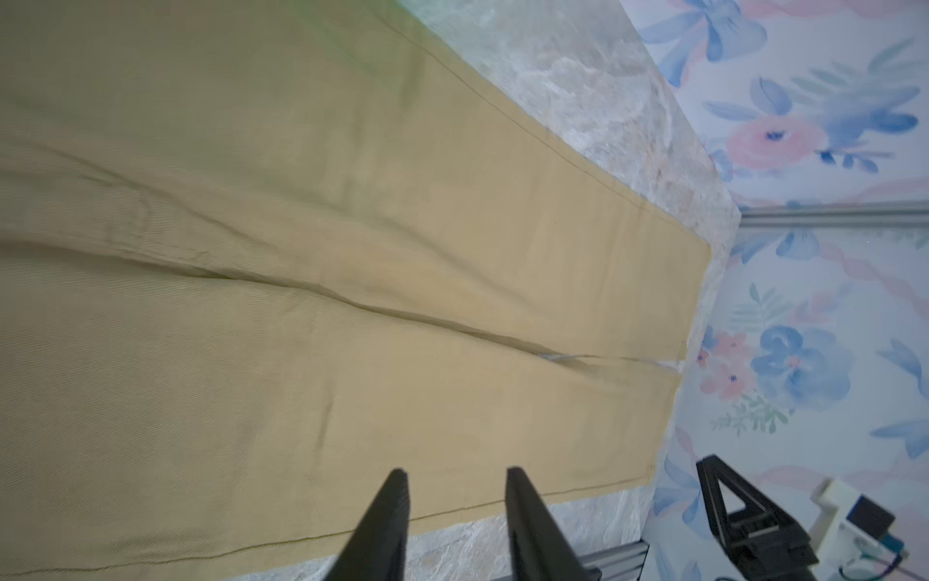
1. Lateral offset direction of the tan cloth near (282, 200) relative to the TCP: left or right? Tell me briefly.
Going by the photo, left.
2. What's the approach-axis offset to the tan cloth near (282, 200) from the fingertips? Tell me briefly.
170 mm more.
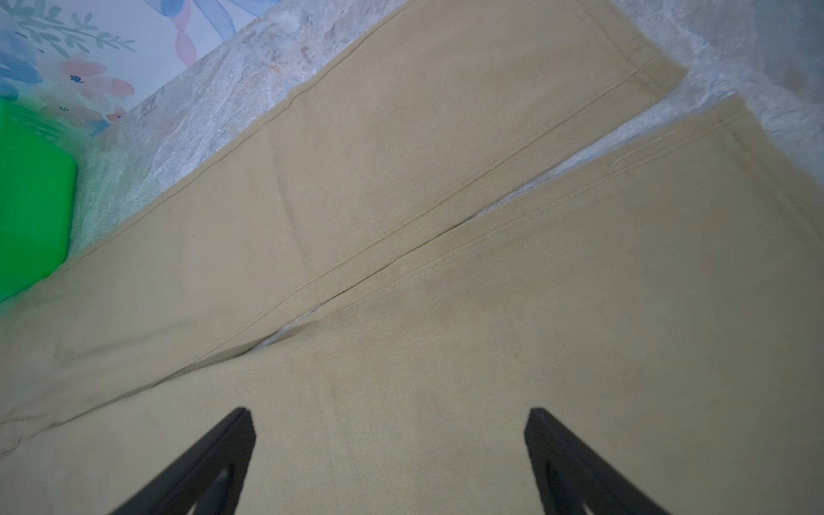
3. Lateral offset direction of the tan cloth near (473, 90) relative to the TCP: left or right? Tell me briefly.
Going by the photo, right.
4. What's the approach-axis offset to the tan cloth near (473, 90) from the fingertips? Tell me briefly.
225 mm more.
